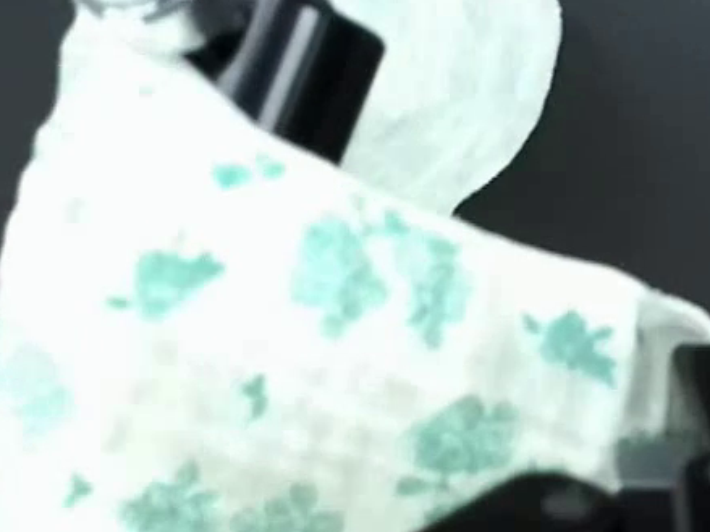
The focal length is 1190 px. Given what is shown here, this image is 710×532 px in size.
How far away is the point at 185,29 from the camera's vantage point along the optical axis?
142 mm

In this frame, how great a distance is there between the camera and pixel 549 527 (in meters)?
0.11

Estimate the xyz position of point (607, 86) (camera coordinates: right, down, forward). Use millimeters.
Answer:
(73, -52, 340)

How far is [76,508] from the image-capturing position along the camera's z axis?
15.4cm

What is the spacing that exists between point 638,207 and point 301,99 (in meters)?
0.21

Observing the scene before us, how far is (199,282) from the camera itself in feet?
0.50

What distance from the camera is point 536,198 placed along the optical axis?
35.4 centimetres

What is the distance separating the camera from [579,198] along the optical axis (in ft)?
1.15

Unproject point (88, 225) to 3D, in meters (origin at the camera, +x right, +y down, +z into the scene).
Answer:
(-0.033, -0.005, 0.154)

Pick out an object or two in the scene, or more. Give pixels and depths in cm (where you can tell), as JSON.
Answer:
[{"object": "floral-print cloth", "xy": [240, 403]}, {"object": "black articulated stand", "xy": [308, 76], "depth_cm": 15.7}]

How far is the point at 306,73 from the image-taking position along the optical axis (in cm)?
15.7

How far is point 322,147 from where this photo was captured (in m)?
0.16

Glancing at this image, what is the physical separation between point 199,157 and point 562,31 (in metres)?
0.21

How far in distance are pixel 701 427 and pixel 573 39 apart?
0.22 m
